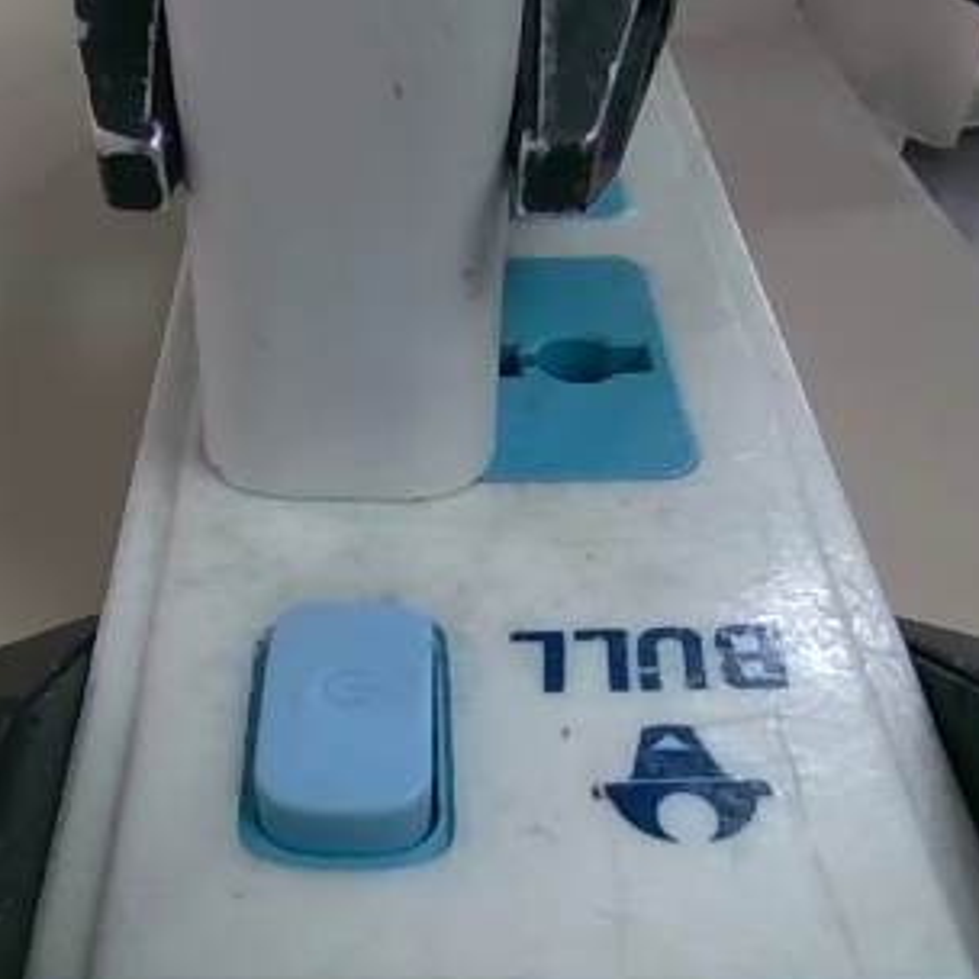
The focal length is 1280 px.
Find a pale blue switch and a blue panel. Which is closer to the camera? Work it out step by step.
Pale blue switch: pixel (349, 732), depth ≈ 7.8 cm
Blue panel: pixel (587, 371), depth ≈ 11.5 cm
Comparison: 7.8 < 11.5
Answer: pale blue switch
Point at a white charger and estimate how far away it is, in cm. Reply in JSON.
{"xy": [349, 149], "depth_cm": 7.4}
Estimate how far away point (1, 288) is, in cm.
17.0
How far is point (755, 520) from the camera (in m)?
0.096
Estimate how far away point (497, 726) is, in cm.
8.3
